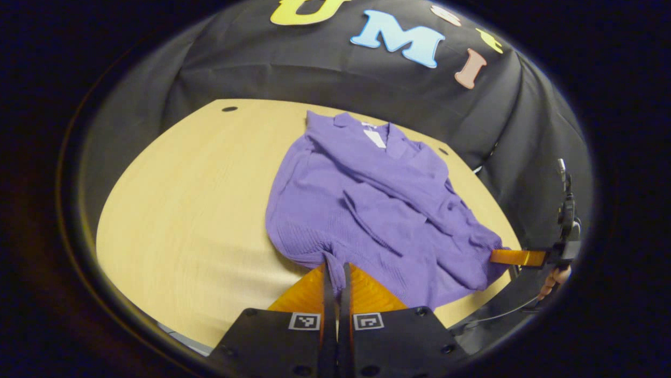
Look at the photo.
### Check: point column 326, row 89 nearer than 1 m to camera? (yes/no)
yes

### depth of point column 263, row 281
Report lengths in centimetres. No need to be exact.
15 cm

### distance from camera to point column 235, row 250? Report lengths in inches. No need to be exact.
7 in

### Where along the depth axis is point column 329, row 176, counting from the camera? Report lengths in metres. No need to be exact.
0.30 m

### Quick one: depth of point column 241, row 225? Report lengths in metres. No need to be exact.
0.19 m

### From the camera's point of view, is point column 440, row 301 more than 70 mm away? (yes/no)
yes

